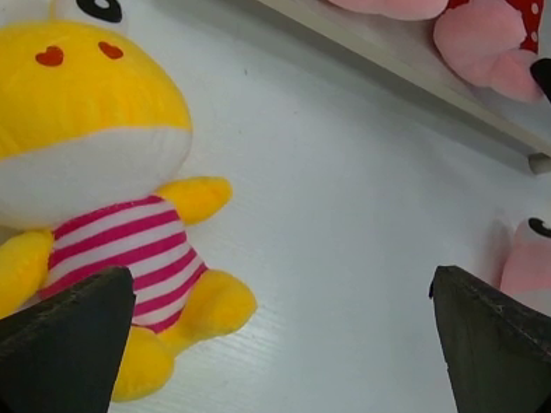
The distance from the camera to point <338, 195> is 16.6 in.
The camera is separated from point <345, 7> by 13.4 in.
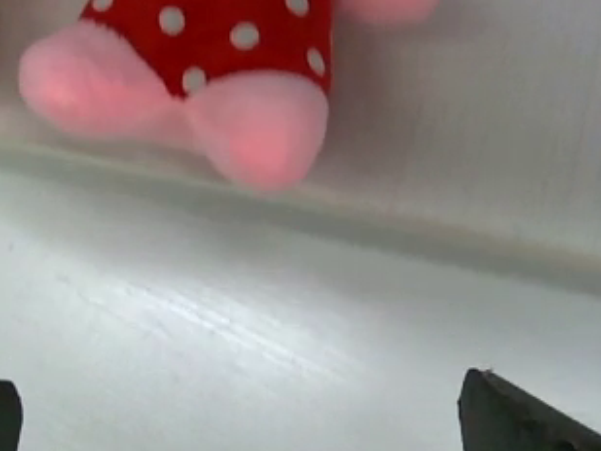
The distance from the camera to point <296, 416> is 12.5 in.
The camera is separated from point <358, 183> by 10.8 in.
